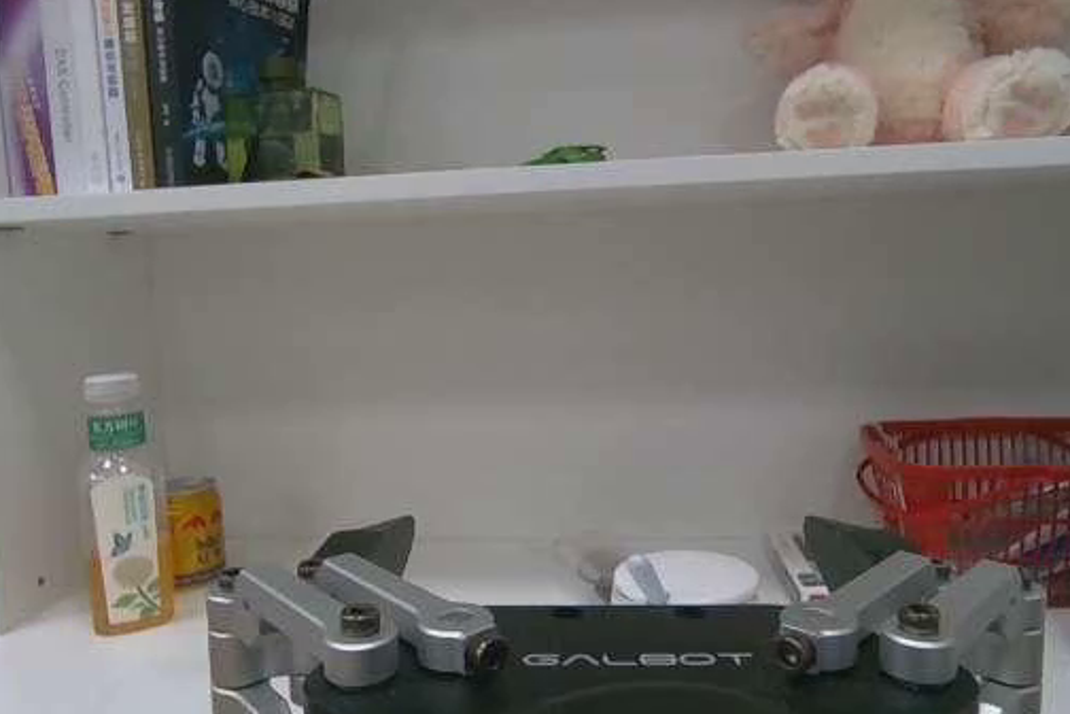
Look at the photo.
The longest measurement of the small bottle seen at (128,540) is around 20.4 cm.
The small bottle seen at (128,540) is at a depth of 65.7 cm.
